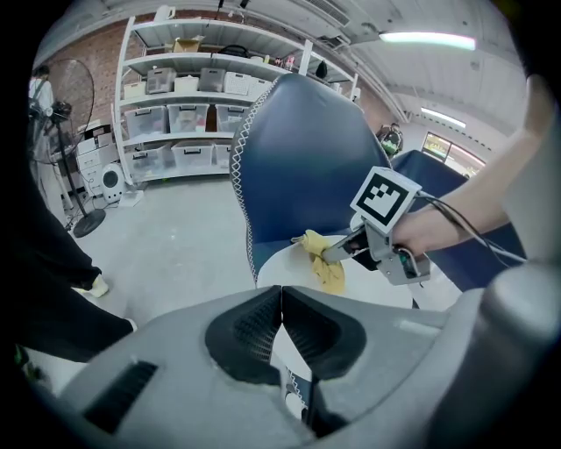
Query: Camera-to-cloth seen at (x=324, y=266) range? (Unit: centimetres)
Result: It's about 25.6 cm away.
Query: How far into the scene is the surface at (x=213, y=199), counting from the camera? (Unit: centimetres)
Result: The camera is 124.0 cm from the surface at (x=213, y=199).
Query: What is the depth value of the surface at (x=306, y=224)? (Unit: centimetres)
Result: I'd say 35.2 cm.
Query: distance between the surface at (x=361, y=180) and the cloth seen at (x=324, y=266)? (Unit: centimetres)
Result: About 25.9 cm.
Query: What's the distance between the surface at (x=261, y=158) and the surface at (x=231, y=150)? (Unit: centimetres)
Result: I get 5.3 cm.
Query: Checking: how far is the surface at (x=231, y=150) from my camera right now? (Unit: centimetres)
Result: Roughly 15.0 cm from the viewpoint.
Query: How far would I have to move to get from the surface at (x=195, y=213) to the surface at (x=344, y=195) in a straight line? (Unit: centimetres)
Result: Estimated: 114.0 cm.
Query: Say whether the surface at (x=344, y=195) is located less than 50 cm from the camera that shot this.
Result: yep
